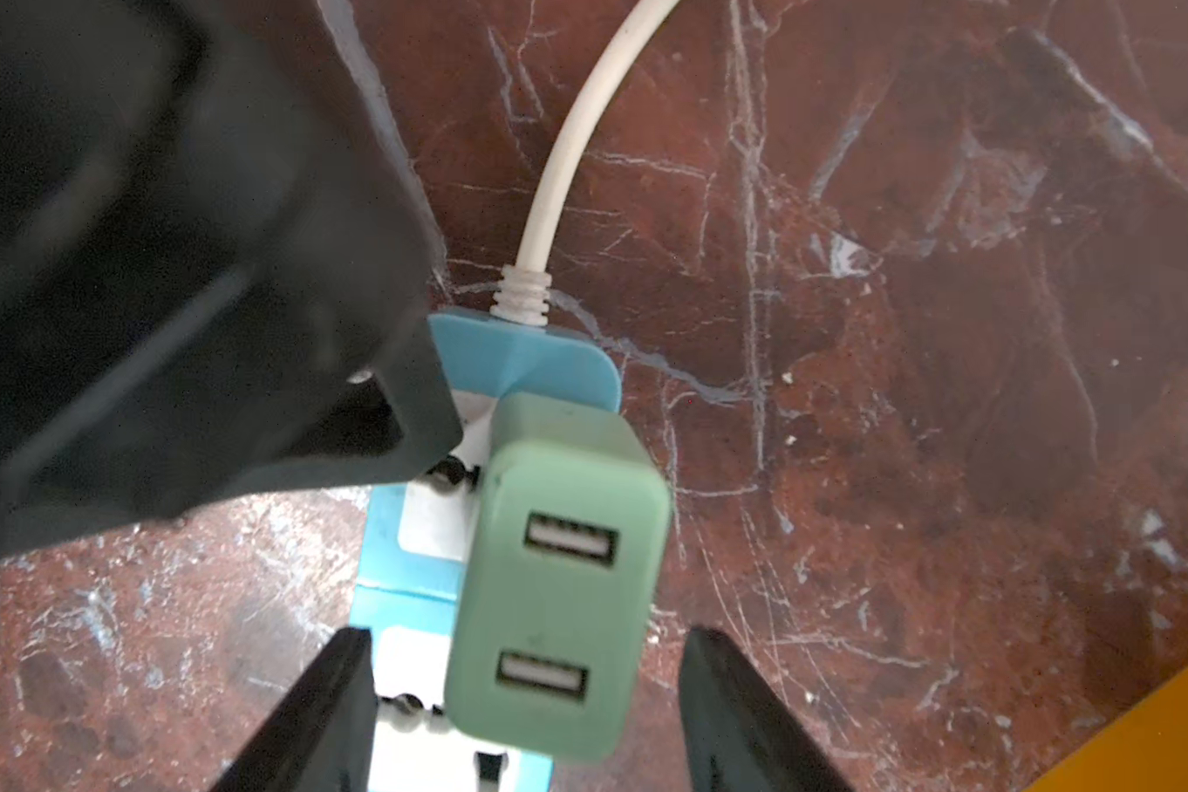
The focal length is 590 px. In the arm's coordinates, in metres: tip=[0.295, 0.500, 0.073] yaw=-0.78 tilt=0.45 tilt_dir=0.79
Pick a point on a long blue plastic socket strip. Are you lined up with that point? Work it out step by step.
Long blue plastic socket strip: pixel (523, 360)
Going straight down, the gripper lands at: (530, 653)
Gap right in the picture: about -0.002 m
Gap up in the picture: about 0.042 m
Picture right, in the arm's axes = (cos(yaw), sin(yaw)) = (cos(-0.78), sin(-0.78)) = (0.711, -0.703)
Picture up, in the arm's axes = (-sin(yaw), cos(yaw)) = (0.703, 0.711)
Move = gap right * picture right + gap up * picture up = -0.002 * (0.711, -0.703) + 0.042 * (0.703, 0.711) = (0.028, 0.031) m
Target = tip + move = (0.295, 0.500) + (0.028, 0.031) = (0.323, 0.531) m
Distance to move = sqrt(0.028^2 + 0.031^2) = 0.042 m
Lined up (within 0.02 m)? 0.042 >= 0.02, so no
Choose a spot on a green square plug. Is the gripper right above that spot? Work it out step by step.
Green square plug: pixel (559, 579)
Going straight down, the gripper lands at: (530, 653)
Gap right in the picture: about 0.004 m
Gap up in the picture: about 0.018 m
Picture right, in the arm's axes = (cos(yaw), sin(yaw)) = (cos(-0.78), sin(-0.78)) = (0.711, -0.703)
Picture up, in the arm's axes = (-sin(yaw), cos(yaw)) = (0.703, 0.711)
Move = gap right * picture right + gap up * picture up = 0.004 * (0.711, -0.703) + 0.018 * (0.703, 0.711) = (0.015, 0.010) m
Target = tip + move = (0.295, 0.500) + (0.015, 0.010) = (0.310, 0.510) m
Distance to move = sqrt(0.015^2 + 0.010^2) = 0.018 m
Lined up (within 0.02 m)? 0.018 < 0.02, so yes
